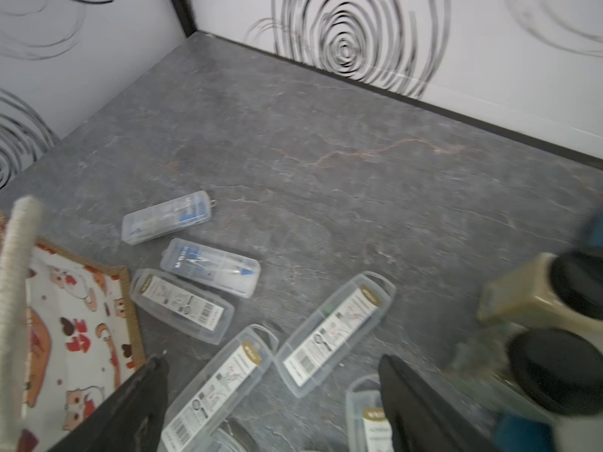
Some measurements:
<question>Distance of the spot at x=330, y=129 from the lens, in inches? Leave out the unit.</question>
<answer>15.6</answer>
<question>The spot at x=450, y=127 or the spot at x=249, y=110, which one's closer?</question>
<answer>spot at x=450, y=127</answer>
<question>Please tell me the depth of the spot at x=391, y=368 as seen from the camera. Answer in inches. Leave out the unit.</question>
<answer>3.6</answer>
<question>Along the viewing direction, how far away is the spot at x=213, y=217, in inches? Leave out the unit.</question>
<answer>13.6</answer>
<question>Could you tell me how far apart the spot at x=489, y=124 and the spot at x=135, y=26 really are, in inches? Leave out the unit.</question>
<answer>28.0</answer>
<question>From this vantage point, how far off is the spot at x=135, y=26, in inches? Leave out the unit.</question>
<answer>20.9</answer>
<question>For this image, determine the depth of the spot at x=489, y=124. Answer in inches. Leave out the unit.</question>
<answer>15.2</answer>
